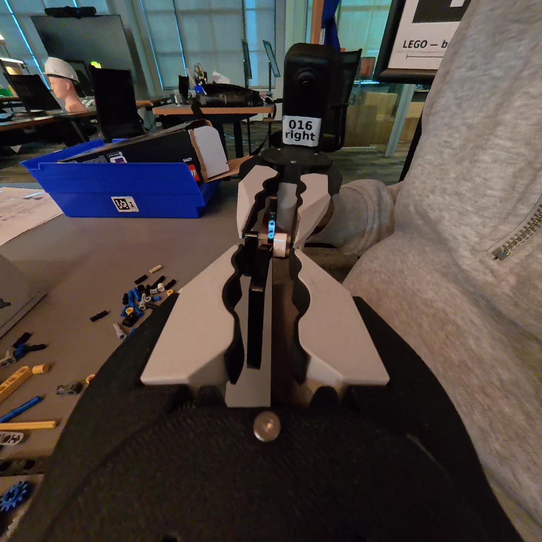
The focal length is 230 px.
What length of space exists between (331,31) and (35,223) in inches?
102.32

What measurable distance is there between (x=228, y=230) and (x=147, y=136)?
0.219 meters

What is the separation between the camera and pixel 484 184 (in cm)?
13.2

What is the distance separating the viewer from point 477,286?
0.135m

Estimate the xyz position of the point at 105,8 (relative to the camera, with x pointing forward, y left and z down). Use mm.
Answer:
(4540, 3300, -5233)

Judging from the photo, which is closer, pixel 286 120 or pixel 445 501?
pixel 445 501

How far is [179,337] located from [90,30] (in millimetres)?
6958

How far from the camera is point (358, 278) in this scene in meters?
0.204

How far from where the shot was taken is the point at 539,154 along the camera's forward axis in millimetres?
107

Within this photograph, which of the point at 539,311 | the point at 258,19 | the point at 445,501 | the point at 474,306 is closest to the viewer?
the point at 445,501

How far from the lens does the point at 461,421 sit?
0.180ft

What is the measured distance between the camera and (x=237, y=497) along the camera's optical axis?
0.041m

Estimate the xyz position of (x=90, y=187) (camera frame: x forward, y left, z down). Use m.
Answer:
(0.396, 0.314, -0.146)

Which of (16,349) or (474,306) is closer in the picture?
(474,306)

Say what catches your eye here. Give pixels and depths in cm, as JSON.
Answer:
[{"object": "long black beam", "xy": [256, 316], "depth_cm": 12.9}, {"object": "white bush", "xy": [280, 240], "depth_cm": 14.2}, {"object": "blue bin", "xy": [117, 187], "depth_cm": 39.5}, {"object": "yellow beam", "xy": [14, 384], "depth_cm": 19.1}, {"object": "grey table", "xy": [117, 249], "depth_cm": 35.6}, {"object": "black box", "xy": [141, 152], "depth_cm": 40.4}]

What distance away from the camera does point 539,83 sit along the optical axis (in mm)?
112

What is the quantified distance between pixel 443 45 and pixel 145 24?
716.0 cm

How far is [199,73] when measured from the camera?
2032 mm
